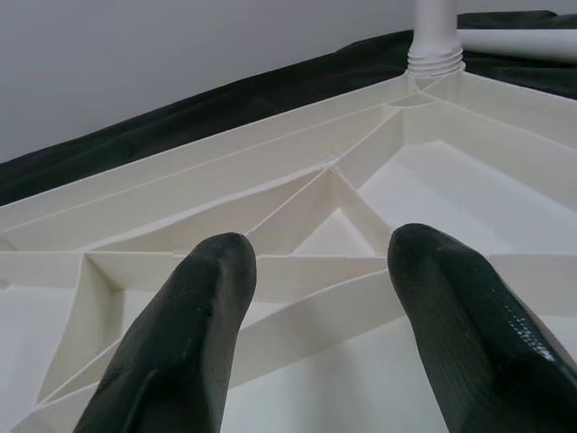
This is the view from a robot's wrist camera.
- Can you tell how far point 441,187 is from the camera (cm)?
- Somewhere near 24.4 cm.
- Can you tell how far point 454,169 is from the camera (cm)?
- Somewhere near 25.7 cm.
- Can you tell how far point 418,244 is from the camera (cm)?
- Somewhere near 8.7 cm.
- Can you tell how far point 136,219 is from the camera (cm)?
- Somewhere near 27.7 cm.
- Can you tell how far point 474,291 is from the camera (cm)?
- Somewhere near 6.5 cm.
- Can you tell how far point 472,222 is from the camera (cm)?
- Somewhere near 20.9 cm.
